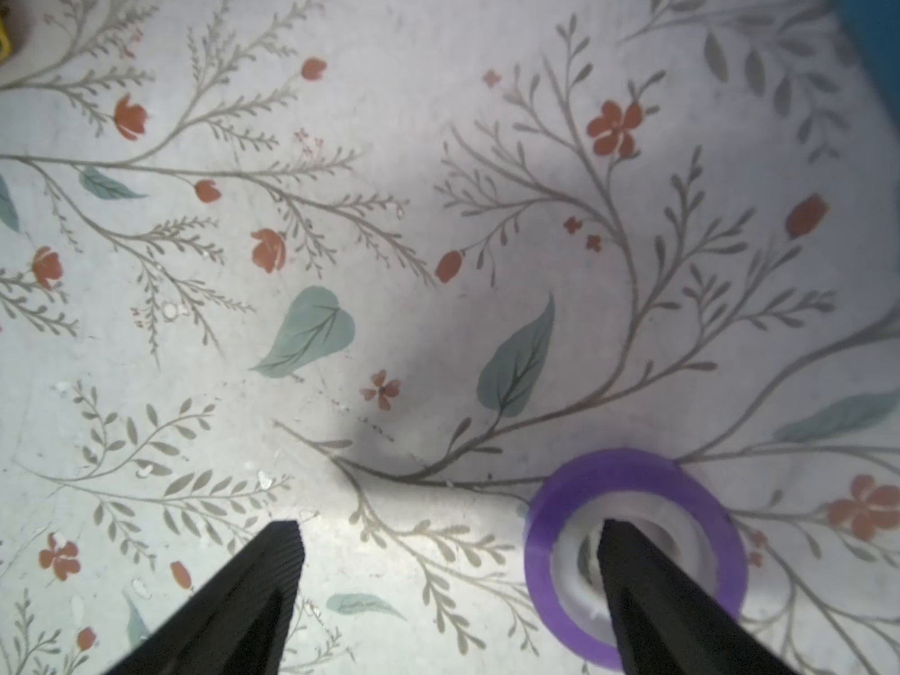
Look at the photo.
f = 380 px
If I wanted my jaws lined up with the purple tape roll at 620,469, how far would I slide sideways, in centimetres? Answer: Right by 4.4 centimetres
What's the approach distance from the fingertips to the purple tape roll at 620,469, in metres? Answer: 0.011 metres
